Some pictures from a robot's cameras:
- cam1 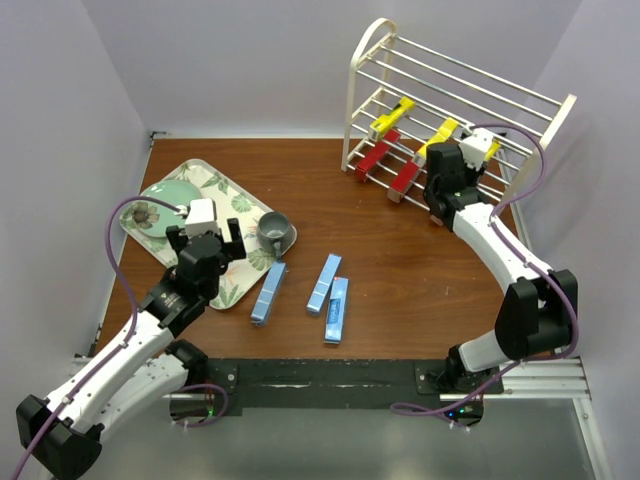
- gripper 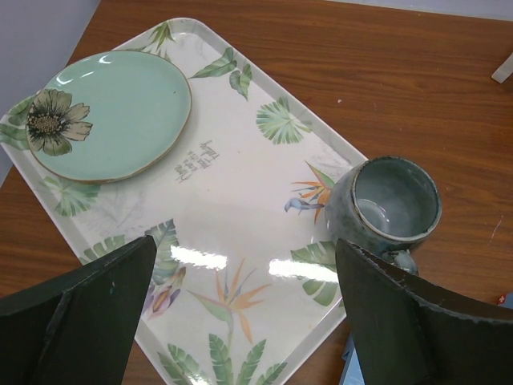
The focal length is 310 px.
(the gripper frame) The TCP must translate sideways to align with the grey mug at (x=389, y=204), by 147 mm right.
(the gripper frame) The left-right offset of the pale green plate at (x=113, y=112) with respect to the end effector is 177 mm left.
